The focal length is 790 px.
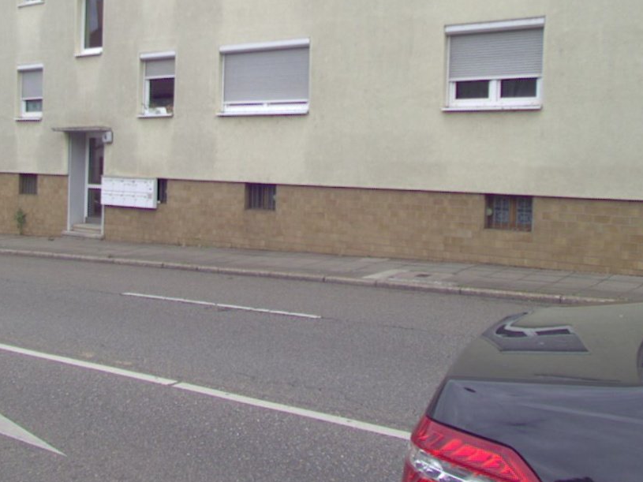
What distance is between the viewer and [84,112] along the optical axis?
1811 cm

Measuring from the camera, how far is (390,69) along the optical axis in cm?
1379

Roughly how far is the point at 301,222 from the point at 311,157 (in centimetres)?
124

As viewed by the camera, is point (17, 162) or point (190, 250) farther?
point (17, 162)

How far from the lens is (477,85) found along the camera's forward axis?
13502 millimetres

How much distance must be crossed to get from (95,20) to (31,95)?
2516mm

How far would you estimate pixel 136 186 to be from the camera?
17236 millimetres

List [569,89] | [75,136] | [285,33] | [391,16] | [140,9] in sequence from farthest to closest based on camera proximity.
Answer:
[75,136] → [140,9] → [285,33] → [391,16] → [569,89]

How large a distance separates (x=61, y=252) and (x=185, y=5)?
228 inches

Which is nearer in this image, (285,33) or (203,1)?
(285,33)

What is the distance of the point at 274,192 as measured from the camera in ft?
50.9

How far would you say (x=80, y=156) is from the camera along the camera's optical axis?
1865 cm

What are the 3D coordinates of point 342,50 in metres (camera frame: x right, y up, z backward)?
(0.39, 3.36, -14.26)

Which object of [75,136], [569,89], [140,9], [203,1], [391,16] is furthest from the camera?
[75,136]

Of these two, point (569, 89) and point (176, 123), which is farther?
point (176, 123)

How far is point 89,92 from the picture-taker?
18.0m

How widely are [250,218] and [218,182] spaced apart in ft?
3.55

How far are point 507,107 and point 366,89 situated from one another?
101 inches

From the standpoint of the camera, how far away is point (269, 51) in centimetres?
1528

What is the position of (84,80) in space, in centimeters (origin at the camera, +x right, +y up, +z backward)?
(-564, 370, -1804)

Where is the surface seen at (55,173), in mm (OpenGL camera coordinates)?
(-6549, 1573, -18764)

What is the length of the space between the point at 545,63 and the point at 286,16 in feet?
16.4

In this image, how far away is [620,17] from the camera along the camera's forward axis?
38.8 ft
